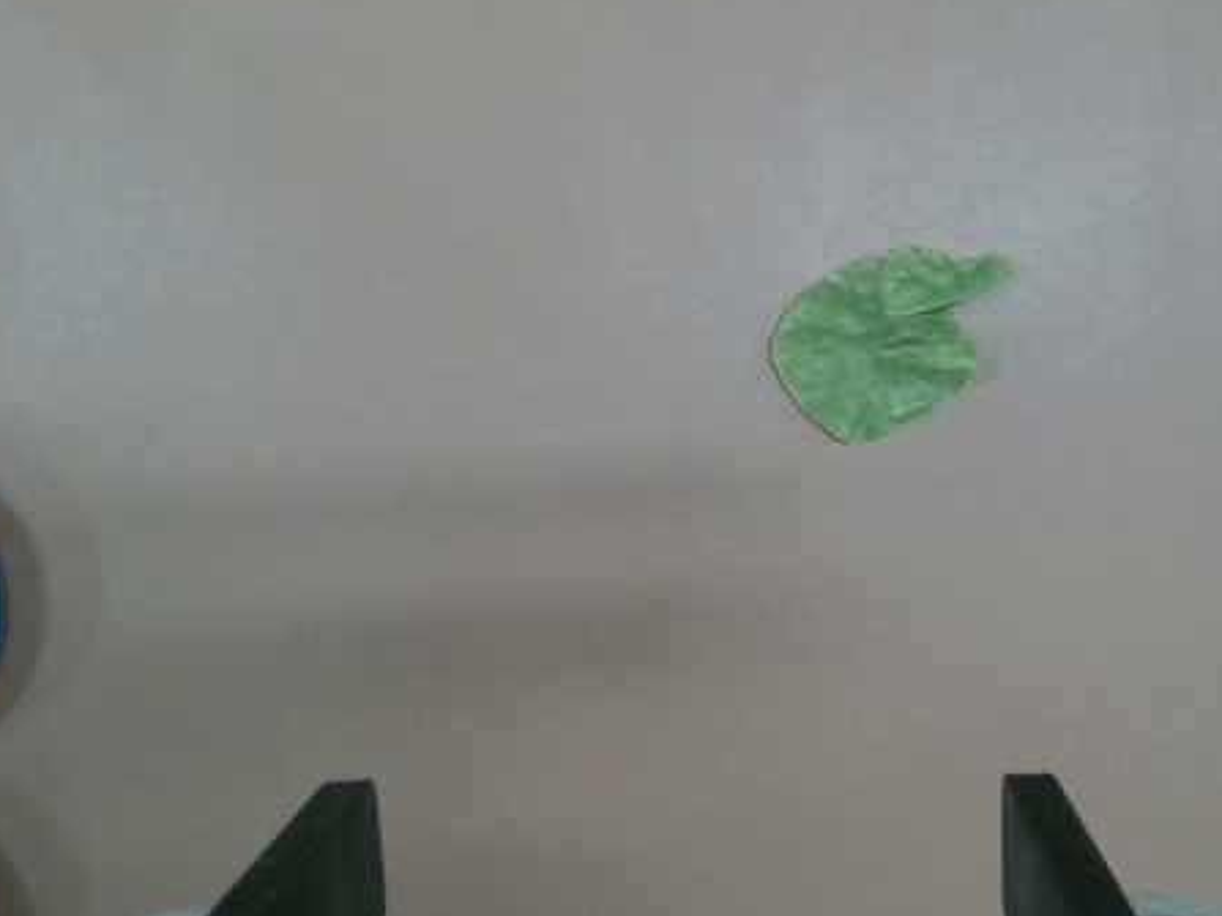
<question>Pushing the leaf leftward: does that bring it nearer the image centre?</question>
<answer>yes</answer>
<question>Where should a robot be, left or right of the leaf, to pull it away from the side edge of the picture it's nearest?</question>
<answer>left</answer>
